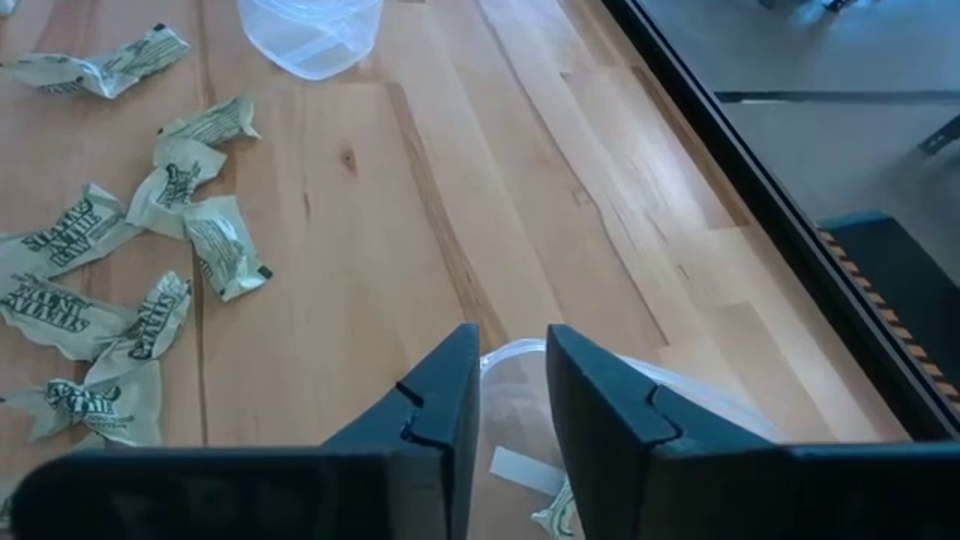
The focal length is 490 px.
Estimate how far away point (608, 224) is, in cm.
31.0
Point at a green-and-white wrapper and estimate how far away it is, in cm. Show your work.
Pixel: (144, 344)
Opposite edges: (132, 329), (163, 352)
Apparent size = sqrt((163 - 132)^2 + (352 - 329)^2) = 39 px
True size: about 1.6 cm
Distance = focal length * true size / apparent size = 490 * 1.6 / 39 = 20.1 cm
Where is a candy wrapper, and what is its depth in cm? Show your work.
Pixel: (234, 270)
Opposite edges: (200, 258), (247, 235)
Apparent size = sqrt((247 - 200)^2 + (258 - 235)^2) = 52 px
True size: about 2.3 cm
Distance = focal length * true size / apparent size = 490 * 2.3 / 52 = 21.7 cm
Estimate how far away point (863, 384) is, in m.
0.289
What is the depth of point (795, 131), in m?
2.070
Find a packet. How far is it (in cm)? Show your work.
Pixel: (62, 320)
Opposite edges: (56, 346), (74, 292)
Apparent size = sqrt((74 - 56)^2 + (346 - 292)^2) = 57 px
True size: about 2.3 cm
Distance = focal length * true size / apparent size = 490 * 2.3 / 57 = 19.8 cm
